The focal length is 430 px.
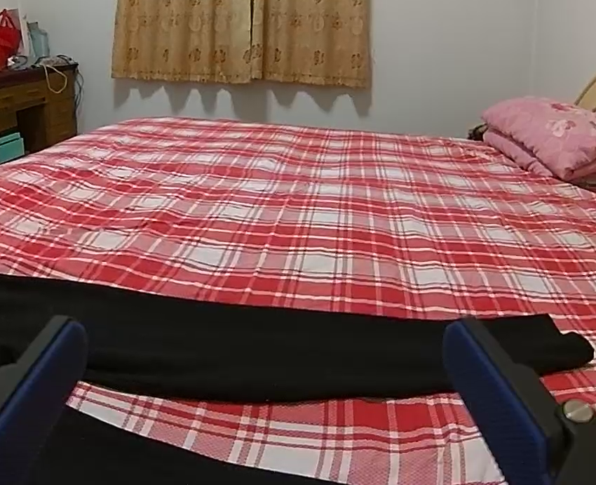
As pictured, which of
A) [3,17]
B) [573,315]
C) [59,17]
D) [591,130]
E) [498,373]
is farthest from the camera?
[59,17]

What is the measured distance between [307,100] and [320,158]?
129.7cm

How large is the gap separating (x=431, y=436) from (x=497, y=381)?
0.903 ft

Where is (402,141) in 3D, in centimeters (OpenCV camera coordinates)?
(36.3, -33.9, 141.9)

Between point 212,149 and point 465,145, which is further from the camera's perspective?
point 465,145

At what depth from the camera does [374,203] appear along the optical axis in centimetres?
84.0

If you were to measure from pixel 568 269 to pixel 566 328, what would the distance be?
7.34 inches

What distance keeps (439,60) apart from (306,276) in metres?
2.025

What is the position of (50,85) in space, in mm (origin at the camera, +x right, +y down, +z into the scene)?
(-1458, -906, 2114)

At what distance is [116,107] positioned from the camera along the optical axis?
97.23 inches

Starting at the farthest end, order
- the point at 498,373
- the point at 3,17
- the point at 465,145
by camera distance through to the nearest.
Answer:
the point at 3,17, the point at 465,145, the point at 498,373

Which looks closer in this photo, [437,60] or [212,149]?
[212,149]

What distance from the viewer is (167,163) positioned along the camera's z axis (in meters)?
1.023

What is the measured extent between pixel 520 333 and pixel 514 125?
1036 mm

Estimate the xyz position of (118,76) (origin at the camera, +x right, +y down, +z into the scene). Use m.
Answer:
(-1.082, -0.990, 2.303)

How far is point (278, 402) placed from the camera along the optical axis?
0.365m

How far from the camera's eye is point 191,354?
1.355ft

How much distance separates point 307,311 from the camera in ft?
1.633

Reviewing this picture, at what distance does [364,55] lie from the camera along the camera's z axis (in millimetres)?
2148

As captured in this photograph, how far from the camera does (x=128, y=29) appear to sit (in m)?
2.194

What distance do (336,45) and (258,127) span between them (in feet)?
3.238

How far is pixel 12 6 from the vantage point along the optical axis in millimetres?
2125

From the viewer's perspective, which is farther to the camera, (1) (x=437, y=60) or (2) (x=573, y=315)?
(1) (x=437, y=60)
